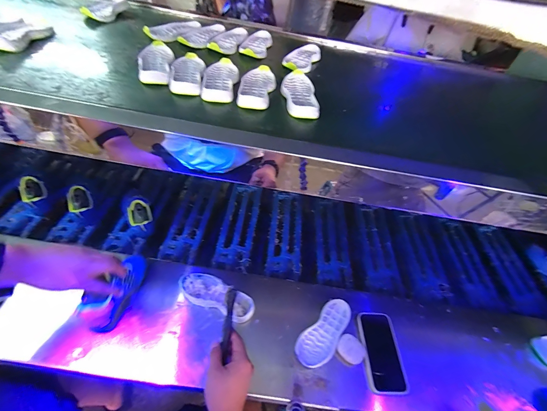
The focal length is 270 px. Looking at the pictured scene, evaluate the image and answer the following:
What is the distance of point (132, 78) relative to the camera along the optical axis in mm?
561

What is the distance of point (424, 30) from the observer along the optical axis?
1.388 m

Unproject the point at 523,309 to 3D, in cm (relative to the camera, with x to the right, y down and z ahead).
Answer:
(73.4, 30.4, 79.2)

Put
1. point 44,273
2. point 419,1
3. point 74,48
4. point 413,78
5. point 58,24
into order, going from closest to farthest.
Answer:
point 419,1 < point 44,273 < point 74,48 < point 58,24 < point 413,78

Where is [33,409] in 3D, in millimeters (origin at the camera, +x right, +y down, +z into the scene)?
(-517, 437, 581)

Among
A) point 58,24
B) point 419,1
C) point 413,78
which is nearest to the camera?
point 419,1

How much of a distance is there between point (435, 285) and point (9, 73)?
1.116 metres

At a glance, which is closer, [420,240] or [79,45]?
[79,45]

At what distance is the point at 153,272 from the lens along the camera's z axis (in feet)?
2.141

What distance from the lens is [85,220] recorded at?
774mm

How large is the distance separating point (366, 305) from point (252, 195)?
48.3 centimetres

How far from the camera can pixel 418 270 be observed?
2.661ft

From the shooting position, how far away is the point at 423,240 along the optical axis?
0.918m

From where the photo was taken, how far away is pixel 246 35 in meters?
0.823

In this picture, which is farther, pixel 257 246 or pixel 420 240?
pixel 420 240

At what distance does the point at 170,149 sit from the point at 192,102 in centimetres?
34.2

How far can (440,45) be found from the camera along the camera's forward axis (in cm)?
144.9

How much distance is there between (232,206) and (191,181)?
187mm

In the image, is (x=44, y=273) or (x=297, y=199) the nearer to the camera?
(x=44, y=273)

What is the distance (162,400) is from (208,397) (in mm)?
850

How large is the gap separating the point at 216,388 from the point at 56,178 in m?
0.900

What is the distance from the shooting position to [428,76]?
954mm

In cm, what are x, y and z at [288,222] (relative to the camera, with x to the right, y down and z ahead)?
(4.9, 5.5, 86.2)
